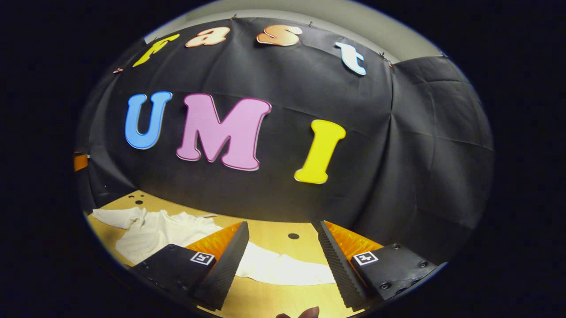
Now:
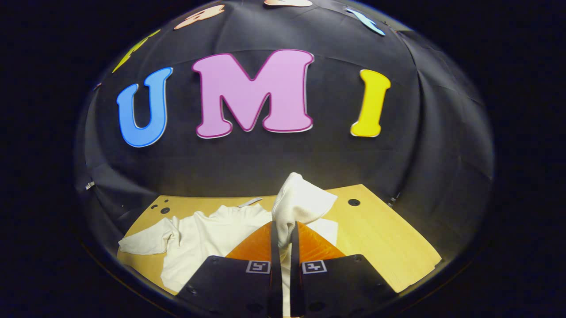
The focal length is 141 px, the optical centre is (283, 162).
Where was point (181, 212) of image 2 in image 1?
[151, 207]
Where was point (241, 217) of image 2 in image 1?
[195, 223]
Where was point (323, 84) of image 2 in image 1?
[274, 133]
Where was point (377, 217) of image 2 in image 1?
[307, 252]
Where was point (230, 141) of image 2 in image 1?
[198, 165]
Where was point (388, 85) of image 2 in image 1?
[342, 136]
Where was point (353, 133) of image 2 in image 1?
[296, 178]
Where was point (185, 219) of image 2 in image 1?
[152, 212]
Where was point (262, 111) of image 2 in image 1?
[223, 149]
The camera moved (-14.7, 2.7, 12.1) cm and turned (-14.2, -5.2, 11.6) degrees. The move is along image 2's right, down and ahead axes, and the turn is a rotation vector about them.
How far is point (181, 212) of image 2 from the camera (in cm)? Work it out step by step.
Same point in image 1: (151, 207)
Lens distortion: too large to triangulate
Estimated depth ≈ 45.9 cm
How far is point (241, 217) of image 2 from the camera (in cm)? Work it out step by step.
Same point in image 1: (195, 223)
Lens distortion: too large to triangulate
Estimated depth ≈ 46.8 cm
